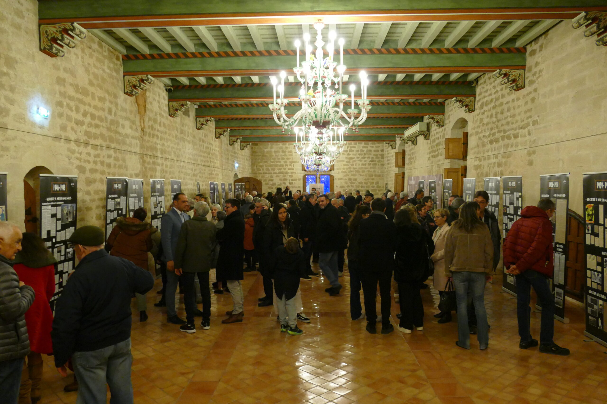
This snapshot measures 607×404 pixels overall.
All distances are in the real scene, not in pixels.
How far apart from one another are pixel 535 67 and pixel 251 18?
15.6 feet

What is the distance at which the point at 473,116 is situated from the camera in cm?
906

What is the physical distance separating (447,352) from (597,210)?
2.14 metres

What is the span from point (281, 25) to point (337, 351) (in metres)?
4.41

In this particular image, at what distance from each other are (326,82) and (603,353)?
4284mm

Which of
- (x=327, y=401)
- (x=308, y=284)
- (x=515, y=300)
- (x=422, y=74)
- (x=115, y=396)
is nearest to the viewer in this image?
(x=115, y=396)

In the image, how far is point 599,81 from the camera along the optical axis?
16.0ft

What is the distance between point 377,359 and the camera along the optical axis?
3811 millimetres

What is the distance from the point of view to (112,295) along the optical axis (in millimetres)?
2209

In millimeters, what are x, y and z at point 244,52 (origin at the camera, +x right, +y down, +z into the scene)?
(-982, -2480, 6426)

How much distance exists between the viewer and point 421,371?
355 centimetres

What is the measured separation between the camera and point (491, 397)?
307cm

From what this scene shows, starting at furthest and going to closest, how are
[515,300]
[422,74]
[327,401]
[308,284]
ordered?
[422,74] → [308,284] → [515,300] → [327,401]

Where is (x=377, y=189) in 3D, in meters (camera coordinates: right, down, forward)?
(3.90, -0.65, 20.33)

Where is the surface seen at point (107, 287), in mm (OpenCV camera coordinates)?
(-1110, 482, 2188)

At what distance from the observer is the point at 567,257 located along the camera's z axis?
5.00 m

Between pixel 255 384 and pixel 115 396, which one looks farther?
pixel 255 384

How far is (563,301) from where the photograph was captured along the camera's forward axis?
485 centimetres

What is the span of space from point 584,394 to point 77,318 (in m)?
3.75

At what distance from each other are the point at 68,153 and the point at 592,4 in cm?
658

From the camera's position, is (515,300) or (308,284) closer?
(515,300)

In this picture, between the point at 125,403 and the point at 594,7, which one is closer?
the point at 125,403

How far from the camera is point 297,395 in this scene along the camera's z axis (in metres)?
3.14
